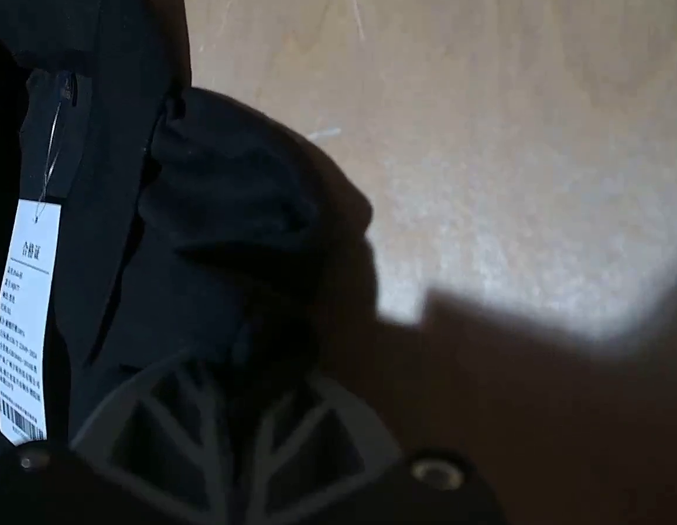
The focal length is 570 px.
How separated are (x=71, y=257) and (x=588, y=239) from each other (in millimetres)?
176

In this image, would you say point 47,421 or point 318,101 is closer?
point 318,101

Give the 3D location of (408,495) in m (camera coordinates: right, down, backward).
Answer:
(0.009, 0.030, -0.077)

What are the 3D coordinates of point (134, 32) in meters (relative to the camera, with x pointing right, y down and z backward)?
(-0.061, -0.070, -0.160)

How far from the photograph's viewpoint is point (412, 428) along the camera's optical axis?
0.344ft

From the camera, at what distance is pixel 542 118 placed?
0.087 m

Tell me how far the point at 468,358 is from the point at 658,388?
29 millimetres

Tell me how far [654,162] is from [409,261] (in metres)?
0.043

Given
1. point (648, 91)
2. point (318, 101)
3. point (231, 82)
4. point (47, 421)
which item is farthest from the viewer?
point (47, 421)

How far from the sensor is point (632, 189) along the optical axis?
0.258 ft

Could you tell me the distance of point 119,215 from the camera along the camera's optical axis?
170 mm

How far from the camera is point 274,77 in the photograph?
5.10 inches

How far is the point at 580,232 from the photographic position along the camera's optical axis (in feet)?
0.276

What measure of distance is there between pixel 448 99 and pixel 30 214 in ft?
0.682

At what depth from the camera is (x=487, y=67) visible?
93mm

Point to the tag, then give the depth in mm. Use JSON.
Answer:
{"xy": [27, 324], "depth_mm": 221}

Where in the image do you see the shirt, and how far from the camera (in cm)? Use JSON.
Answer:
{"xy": [207, 196], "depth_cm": 14.0}

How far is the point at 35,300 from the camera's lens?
218 millimetres

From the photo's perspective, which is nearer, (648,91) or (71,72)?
(648,91)
